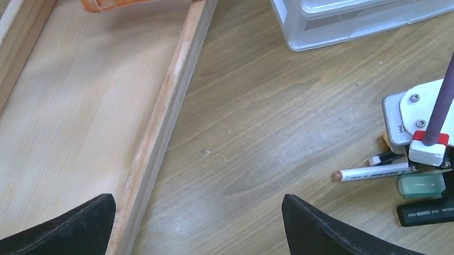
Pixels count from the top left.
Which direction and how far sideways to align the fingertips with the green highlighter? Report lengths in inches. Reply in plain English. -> The off-center distance of the green highlighter from the gripper centerline is 9.8 inches to the right.
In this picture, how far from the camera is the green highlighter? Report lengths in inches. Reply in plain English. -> The estimated depth of the green highlighter from the camera is 13.2 inches.
